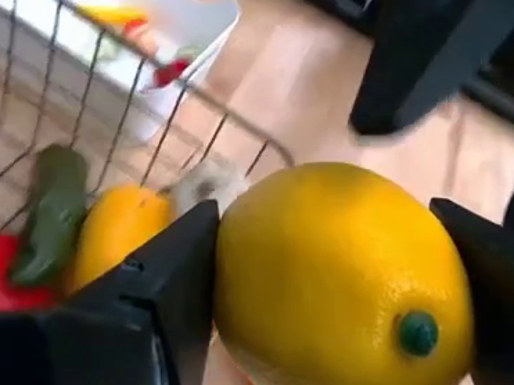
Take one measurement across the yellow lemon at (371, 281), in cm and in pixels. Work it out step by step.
Physical size ≈ 4.6 cm
Endpoints: (216, 281), (467, 281)
Apparent size = 467 - 216 = 251 px
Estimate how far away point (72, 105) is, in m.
0.33
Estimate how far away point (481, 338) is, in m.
0.08
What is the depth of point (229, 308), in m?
0.08
